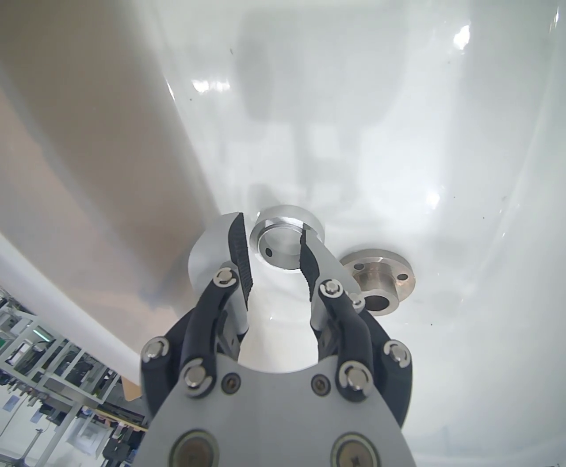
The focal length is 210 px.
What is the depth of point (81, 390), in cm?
250.6
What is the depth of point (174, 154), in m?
0.113
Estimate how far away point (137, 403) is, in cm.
294.4
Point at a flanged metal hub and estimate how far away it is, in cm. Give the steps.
Pixel: (384, 274)
Endpoints: (367, 249), (398, 305)
Size in the image = √((398 - 367)² + (305 - 249)²) = 64 px
Physical size ≈ 4.0 cm
Depth = focal length · physical size / size in the image = 210 · 4.0 / 64 = 13.1 cm
